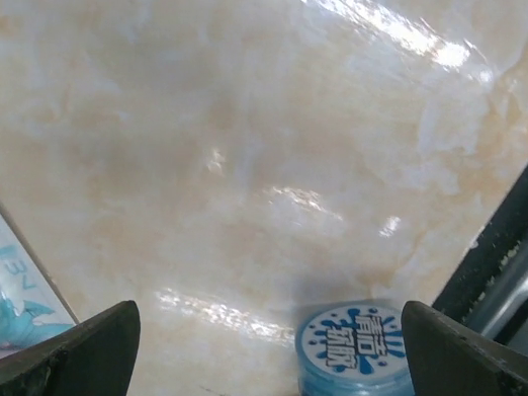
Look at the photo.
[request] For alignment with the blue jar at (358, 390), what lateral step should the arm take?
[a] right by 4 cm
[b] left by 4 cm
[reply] [a]
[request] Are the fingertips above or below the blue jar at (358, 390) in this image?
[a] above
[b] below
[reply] [a]
